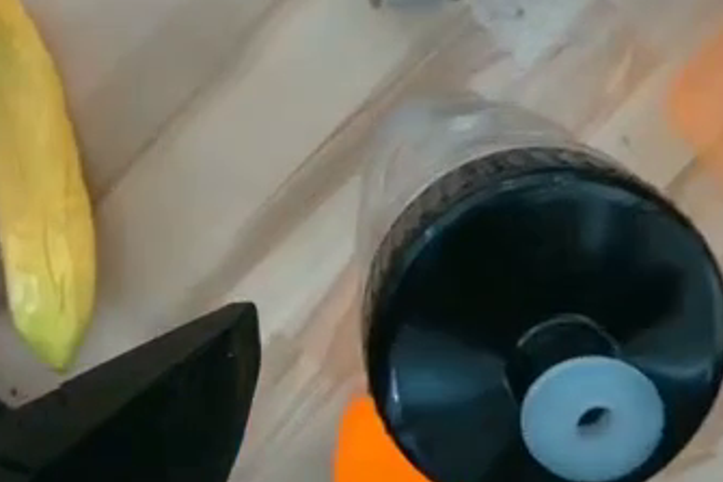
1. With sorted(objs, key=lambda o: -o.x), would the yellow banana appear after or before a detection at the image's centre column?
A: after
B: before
A
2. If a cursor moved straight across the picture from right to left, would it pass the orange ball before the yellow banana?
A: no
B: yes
B
